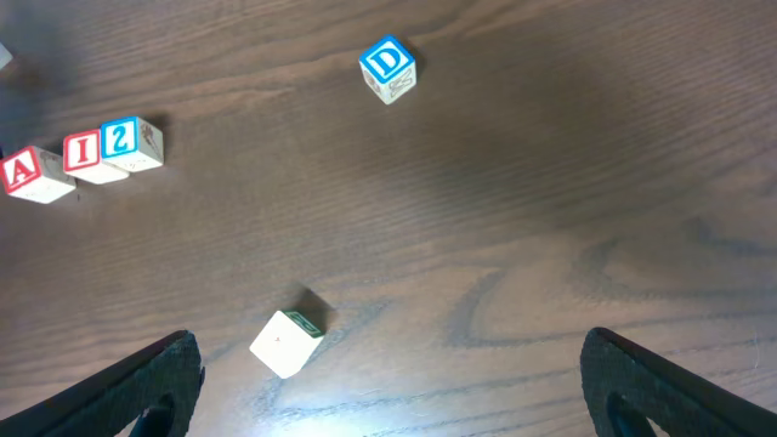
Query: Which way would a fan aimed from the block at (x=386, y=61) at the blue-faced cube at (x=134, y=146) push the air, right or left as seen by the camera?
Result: Left.
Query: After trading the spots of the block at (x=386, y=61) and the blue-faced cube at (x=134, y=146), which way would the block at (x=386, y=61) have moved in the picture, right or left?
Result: Left.
